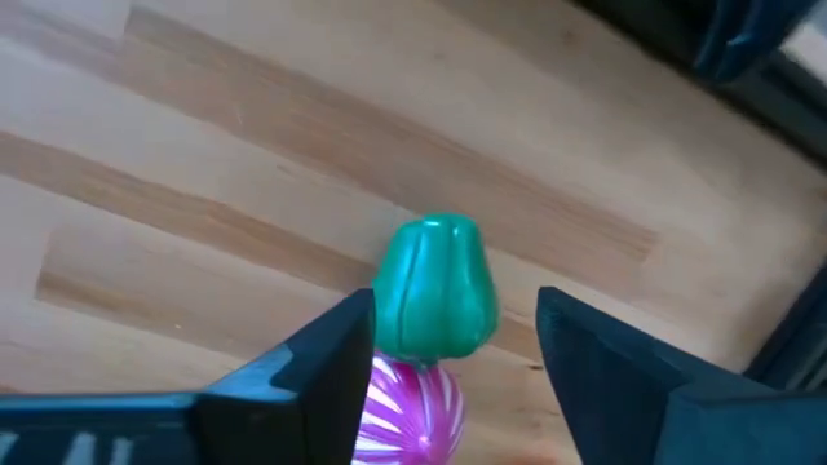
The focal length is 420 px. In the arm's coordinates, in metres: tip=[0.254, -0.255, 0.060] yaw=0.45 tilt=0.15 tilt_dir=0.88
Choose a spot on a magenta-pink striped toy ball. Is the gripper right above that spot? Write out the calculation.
Magenta-pink striped toy ball: pixel (411, 425)
Going straight down, the gripper lands at: (436, 263)
Offset right in the image ~ -0.009 m
Offset up in the image ~ -0.061 m
Image right, in the arm's axes = (cos(yaw), sin(yaw)) = (cos(0.45), sin(0.45)) = (0.900, 0.435)
Image up, in the arm's axes = (-sin(yaw), cos(yaw)) = (-0.435, 0.900)
Move = offset right * image right + offset up * image up = -0.009 * (0.900, 0.435) + (-0.061) * (-0.435, 0.900) = (0.018, -0.059) m
Target = tip + move = (0.254, -0.255) + (0.018, -0.059) = (0.272, -0.314) m
Distance to move = sqrt(0.018**2 + (-0.059)**2) = 0.062 m
Lined up (within 0.02 m)? 0.062 >= 0.02, so no
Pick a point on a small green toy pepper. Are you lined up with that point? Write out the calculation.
Small green toy pepper: pixel (437, 314)
Going straight down, the gripper lands at: (436, 263)
Offset right in the image ~ -0.001 m
Offset up in the image ~ -0.015 m
Image right, in the arm's axes = (cos(yaw), sin(yaw)) = (cos(0.45), sin(0.45)) = (0.900, 0.435)
Image up, in the arm's axes = (-sin(yaw), cos(yaw)) = (-0.435, 0.900)
Move = offset right * image right + offset up * image up = -0.001 * (0.900, 0.435) + (-0.015) * (-0.435, 0.900) = (0.006, -0.014) m
Target = tip + move = (0.254, -0.255) + (0.006, -0.014) = (0.260, -0.269) m
Distance to move = sqrt(0.006**2 + (-0.014)**2) = 0.015 m
Lined up (within 0.02 m)? 0.015 < 0.02, so yes
